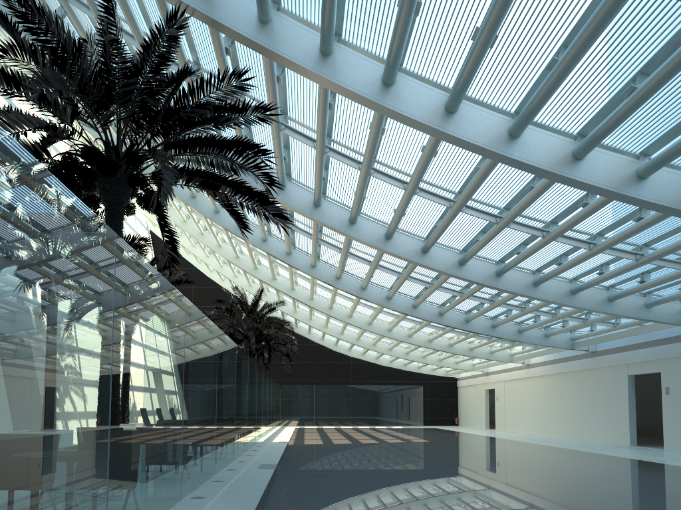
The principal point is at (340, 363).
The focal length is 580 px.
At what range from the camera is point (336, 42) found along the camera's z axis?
320 inches

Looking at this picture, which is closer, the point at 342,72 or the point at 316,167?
the point at 342,72

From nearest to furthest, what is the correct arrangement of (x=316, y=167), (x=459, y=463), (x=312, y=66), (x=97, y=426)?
(x=97, y=426), (x=312, y=66), (x=316, y=167), (x=459, y=463)

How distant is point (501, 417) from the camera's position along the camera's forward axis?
99.5 feet

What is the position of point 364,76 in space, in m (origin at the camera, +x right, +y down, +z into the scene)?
(0.33, -3.99, 8.05)

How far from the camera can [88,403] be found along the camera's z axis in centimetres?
425

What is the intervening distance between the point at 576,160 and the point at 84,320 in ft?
22.9

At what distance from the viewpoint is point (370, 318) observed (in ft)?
82.6

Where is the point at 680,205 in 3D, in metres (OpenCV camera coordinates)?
(4.80, -2.22, 8.19)

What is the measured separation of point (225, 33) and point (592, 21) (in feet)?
16.2

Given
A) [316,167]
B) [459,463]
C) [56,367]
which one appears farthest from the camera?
[459,463]

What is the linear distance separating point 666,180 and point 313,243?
10619mm

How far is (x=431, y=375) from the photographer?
3910 centimetres

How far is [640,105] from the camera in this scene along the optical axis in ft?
22.0

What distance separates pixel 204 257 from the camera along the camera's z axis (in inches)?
1266

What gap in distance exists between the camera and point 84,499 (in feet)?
13.8

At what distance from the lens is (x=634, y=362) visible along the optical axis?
59.2 ft

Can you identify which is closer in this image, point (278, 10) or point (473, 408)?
point (278, 10)

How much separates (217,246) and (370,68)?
19.1 meters

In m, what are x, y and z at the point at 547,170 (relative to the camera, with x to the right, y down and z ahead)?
(2.90, -2.69, 8.12)

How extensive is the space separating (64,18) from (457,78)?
34.7 ft

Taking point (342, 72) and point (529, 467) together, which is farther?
point (529, 467)

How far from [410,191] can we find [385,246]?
310 cm
